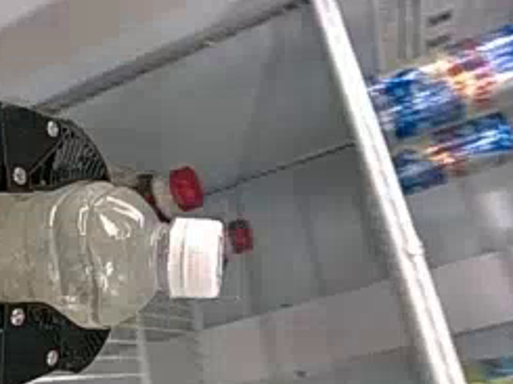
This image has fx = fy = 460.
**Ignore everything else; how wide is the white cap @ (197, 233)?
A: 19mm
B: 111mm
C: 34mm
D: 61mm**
A

